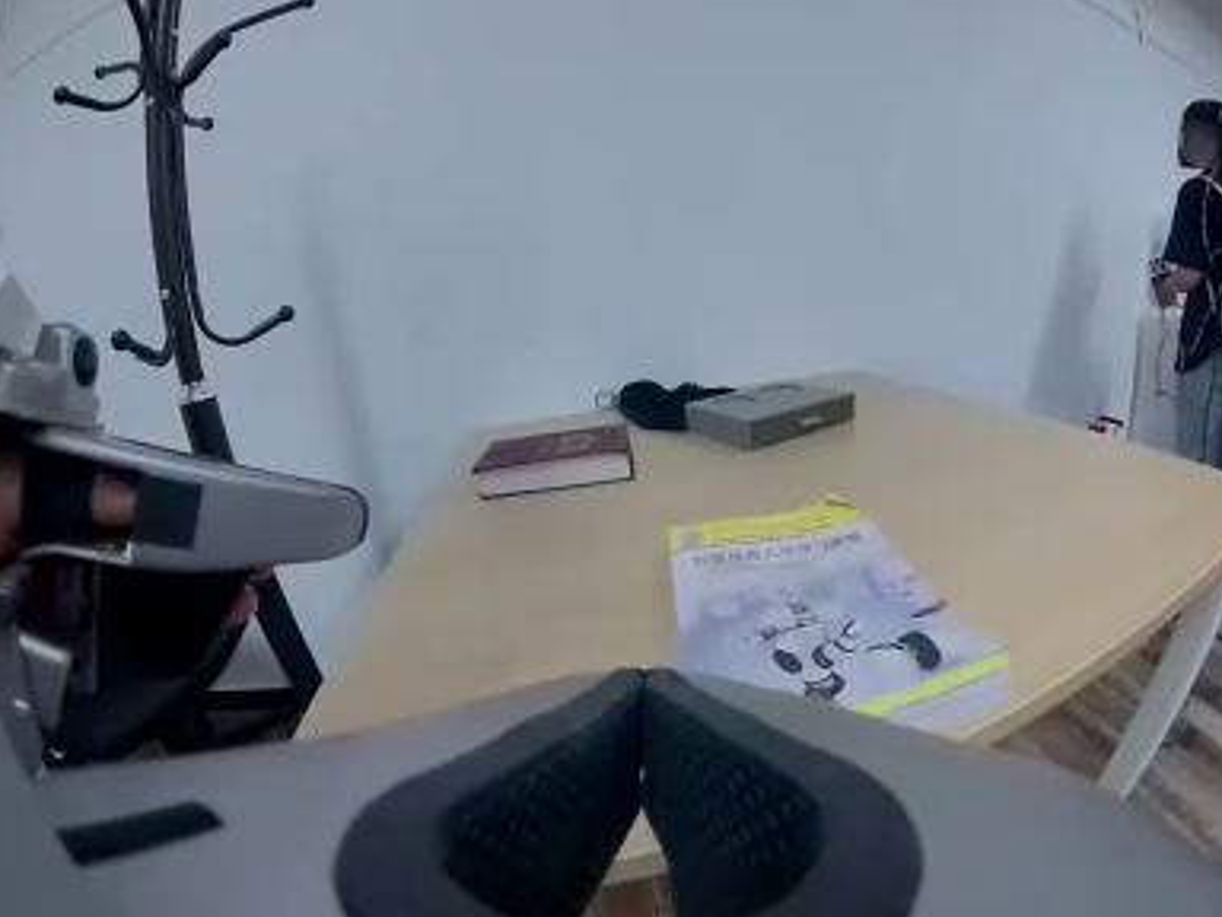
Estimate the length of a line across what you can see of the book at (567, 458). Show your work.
Actual span ~ 22.3 cm
Opposite edges: (472, 473), (632, 449)
Span in pixels = sqrt((632 - 472)**2 + (473 - 449)**2) = 162 px
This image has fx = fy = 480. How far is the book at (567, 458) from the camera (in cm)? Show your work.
Distance from the camera = focal length * actual span / span in pixels = 480 * 22.3 / 162 = 66.1 cm
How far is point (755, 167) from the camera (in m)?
1.062
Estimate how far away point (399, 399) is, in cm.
103.1
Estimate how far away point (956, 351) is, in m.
1.308
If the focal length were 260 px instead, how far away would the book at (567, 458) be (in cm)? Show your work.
Distance from the camera = focal length * actual span / span in pixels = 260 * 22.3 / 162 = 35.8 cm
